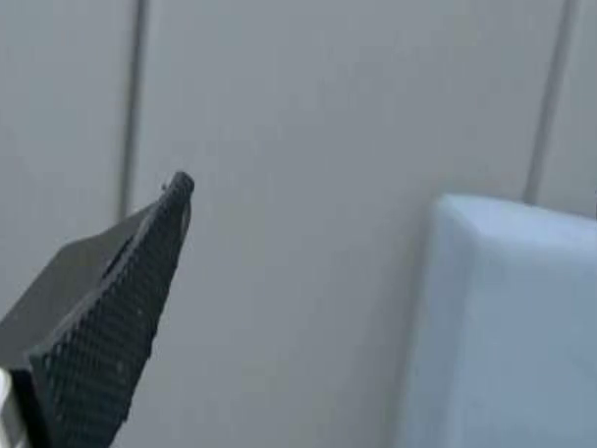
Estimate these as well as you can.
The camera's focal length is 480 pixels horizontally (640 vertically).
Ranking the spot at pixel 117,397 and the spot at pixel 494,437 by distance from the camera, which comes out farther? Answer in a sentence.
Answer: For the spot at pixel 117,397 versus the spot at pixel 494,437, the deeper object is the spot at pixel 494,437.
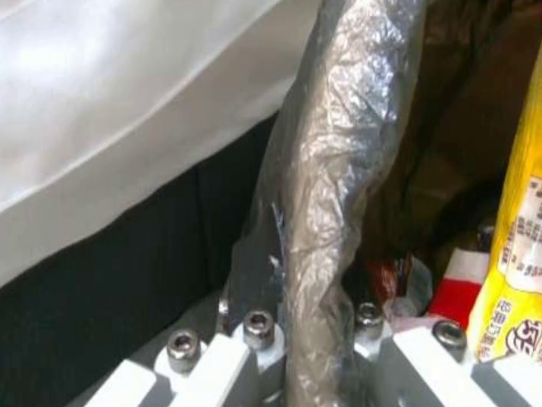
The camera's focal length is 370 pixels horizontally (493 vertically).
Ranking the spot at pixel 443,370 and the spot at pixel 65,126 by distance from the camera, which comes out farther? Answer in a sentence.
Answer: For the spot at pixel 443,370 versus the spot at pixel 65,126, the deeper object is the spot at pixel 65,126.
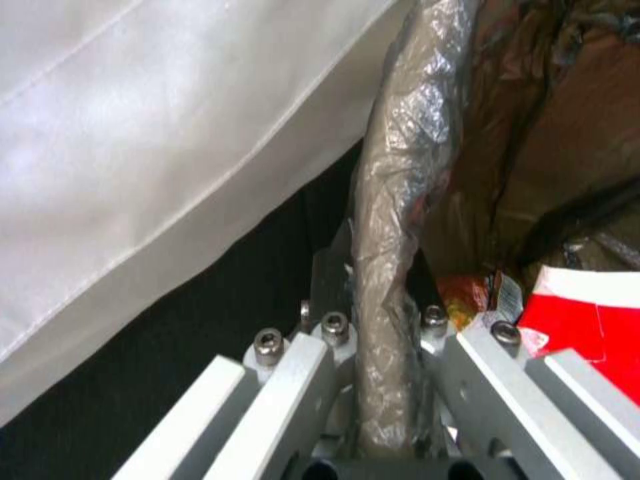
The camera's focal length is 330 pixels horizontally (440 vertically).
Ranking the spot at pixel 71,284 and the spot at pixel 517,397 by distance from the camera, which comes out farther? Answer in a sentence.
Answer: For the spot at pixel 71,284 versus the spot at pixel 517,397, the deeper object is the spot at pixel 71,284.
